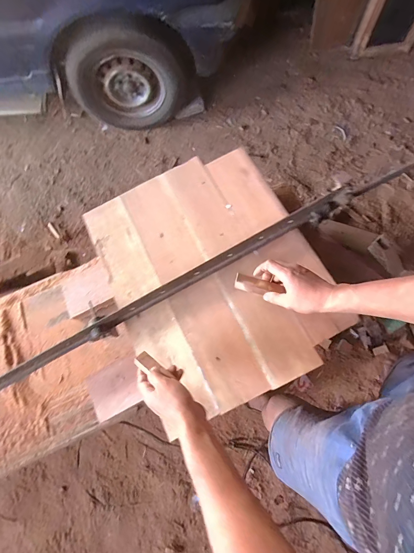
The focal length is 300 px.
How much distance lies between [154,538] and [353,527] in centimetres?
107.5

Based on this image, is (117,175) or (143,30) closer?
(143,30)

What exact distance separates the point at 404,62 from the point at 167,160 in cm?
172.7

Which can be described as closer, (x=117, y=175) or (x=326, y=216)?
(x=326, y=216)

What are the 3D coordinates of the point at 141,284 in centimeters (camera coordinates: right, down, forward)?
(-14.8, 1.8, 68.3)

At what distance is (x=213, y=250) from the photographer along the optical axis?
683 mm

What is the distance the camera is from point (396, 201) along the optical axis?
1.693 m

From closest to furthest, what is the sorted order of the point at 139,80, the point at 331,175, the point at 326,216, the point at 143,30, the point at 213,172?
the point at 326,216 < the point at 213,172 < the point at 143,30 < the point at 139,80 < the point at 331,175

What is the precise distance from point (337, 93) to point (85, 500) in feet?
8.624

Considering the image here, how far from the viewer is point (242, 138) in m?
1.920

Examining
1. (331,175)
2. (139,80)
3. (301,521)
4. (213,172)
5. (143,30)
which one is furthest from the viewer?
(331,175)

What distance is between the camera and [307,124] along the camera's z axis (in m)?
1.959

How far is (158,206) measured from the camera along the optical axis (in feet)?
2.449

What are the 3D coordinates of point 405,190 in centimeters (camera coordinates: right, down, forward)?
(113.4, -49.0, 172.1)

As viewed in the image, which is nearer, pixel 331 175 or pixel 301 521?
pixel 301 521

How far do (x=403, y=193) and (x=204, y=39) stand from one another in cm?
135.0

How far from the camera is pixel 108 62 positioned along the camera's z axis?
1.537 m

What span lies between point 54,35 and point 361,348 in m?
2.037

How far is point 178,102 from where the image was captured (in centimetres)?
184.3

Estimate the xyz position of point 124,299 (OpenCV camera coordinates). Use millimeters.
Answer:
(-185, 53, 680)

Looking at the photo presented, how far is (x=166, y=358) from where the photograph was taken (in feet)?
2.064

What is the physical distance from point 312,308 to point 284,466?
379 millimetres

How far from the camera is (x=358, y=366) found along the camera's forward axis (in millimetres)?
1377
